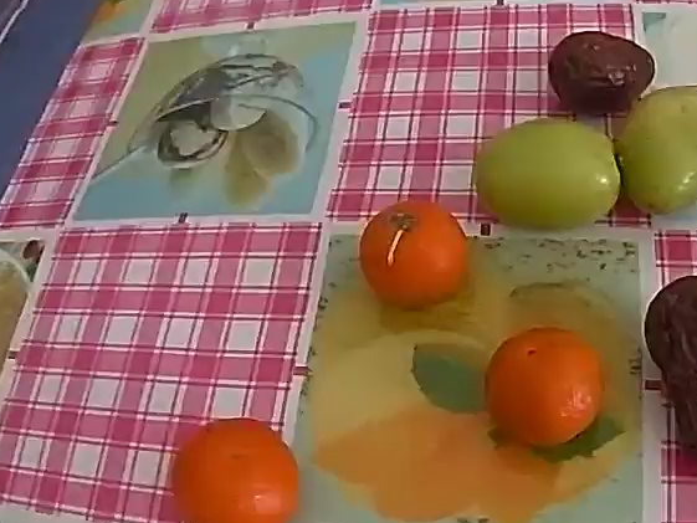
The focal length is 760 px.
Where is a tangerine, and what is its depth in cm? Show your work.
Location: (235, 480)
Endpoints: (172, 482), (297, 482)
Size in the image = 297 - 172 = 125 px
Actual size ≈ 3.8 cm
Distance = focal length · actual size / size in the image = 760 · 3.8 / 125 = 23.1 cm
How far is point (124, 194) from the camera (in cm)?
31.8
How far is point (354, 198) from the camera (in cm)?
29.6
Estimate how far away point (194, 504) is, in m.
0.217
